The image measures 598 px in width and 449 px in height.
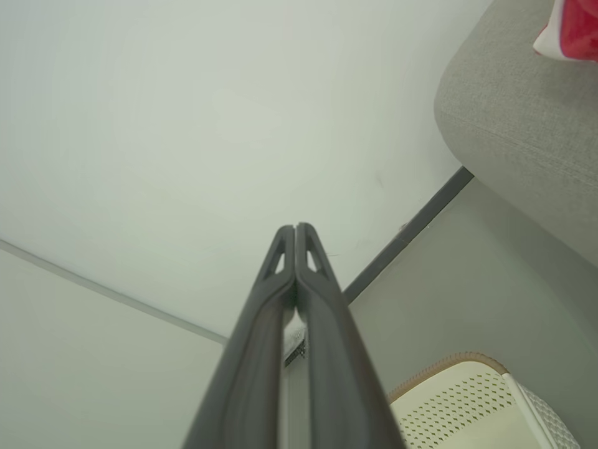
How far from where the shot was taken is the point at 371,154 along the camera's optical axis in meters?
0.82

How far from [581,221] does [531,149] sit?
0.08 m

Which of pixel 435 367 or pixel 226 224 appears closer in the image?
pixel 435 367

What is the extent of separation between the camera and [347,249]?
0.96m

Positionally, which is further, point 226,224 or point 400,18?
point 226,224

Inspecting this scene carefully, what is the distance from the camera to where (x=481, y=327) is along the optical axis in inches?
24.47

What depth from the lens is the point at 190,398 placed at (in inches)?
35.30

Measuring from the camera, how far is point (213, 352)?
3.539ft

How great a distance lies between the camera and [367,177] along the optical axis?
0.85m

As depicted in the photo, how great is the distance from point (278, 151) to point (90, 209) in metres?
0.58

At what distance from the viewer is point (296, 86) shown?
28.79 inches

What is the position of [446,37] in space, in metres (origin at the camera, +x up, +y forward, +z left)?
(0.406, 0.699, -0.318)

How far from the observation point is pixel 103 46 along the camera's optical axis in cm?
66.2

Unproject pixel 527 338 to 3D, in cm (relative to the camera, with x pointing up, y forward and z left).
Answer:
(-20.3, 54.0, -40.5)

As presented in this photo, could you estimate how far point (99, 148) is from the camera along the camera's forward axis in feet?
2.54

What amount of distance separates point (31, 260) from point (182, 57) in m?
0.83

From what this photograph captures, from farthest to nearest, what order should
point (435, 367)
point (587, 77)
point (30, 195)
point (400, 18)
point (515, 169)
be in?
point (30, 195), point (400, 18), point (435, 367), point (515, 169), point (587, 77)

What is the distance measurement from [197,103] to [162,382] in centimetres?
81.2

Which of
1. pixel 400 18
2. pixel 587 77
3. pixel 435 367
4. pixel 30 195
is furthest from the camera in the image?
pixel 30 195

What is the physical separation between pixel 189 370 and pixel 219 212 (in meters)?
0.55

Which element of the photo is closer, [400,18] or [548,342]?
[548,342]

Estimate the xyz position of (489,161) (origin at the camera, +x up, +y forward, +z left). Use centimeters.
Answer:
(7.3, 37.5, -22.3)

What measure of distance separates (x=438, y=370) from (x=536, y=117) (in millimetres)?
379
